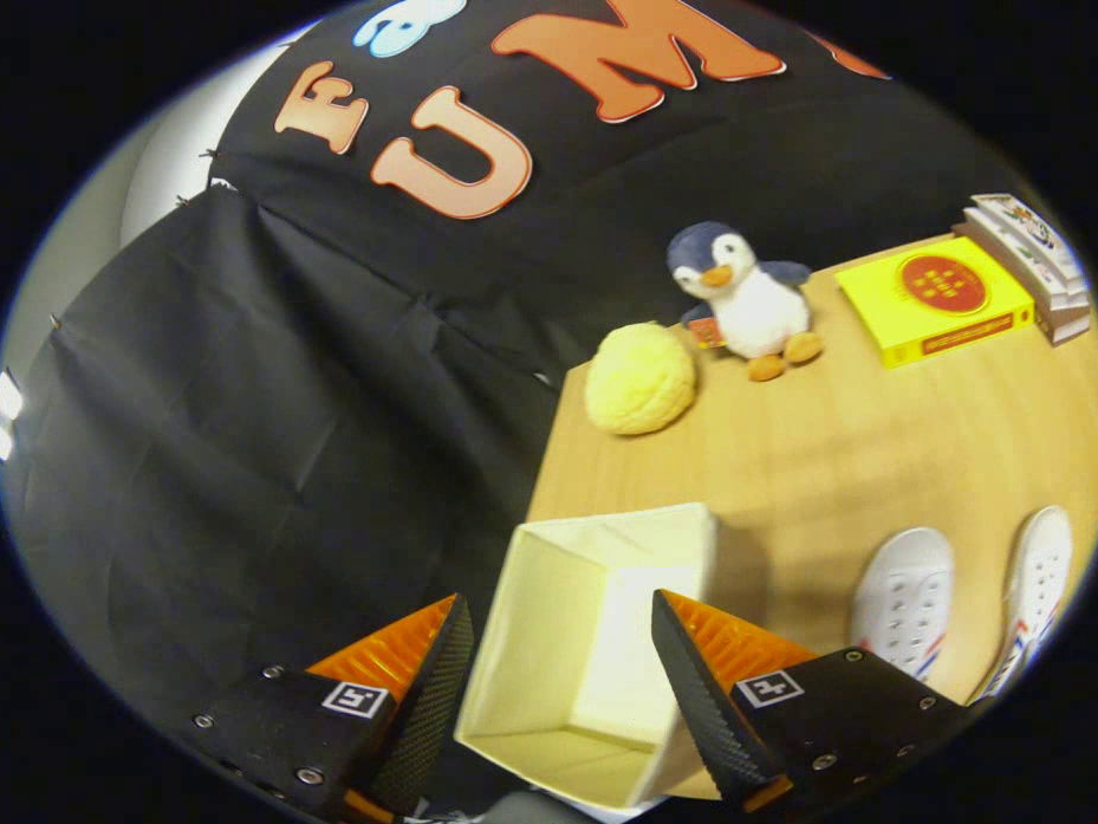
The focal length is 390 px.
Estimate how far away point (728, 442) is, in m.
0.45
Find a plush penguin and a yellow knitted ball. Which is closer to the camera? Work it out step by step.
Plush penguin: pixel (747, 287), depth ≈ 38.6 cm
Yellow knitted ball: pixel (642, 376), depth ≈ 47.5 cm
Depths: 38.6 < 47.5
Closer to the camera: plush penguin
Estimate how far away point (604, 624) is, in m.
0.40
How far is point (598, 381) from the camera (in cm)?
51.5
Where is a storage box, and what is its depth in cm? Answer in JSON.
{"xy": [569, 717], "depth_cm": 33.4}
